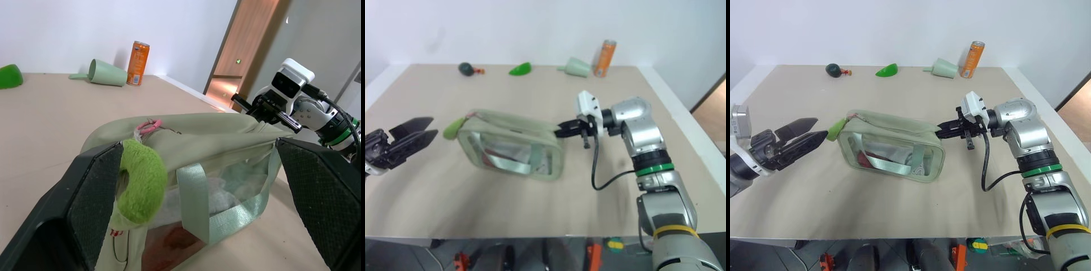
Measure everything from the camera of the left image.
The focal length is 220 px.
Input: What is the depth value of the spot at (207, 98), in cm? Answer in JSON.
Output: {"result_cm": 90.4}
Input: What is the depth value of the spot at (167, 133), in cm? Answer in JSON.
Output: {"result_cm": 17.7}
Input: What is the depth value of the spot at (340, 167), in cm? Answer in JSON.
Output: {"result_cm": 6.8}
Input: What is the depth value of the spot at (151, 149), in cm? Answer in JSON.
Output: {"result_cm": 12.1}
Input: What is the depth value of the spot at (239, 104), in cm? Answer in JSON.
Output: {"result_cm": 38.4}
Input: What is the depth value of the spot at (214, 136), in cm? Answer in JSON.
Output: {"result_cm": 19.0}
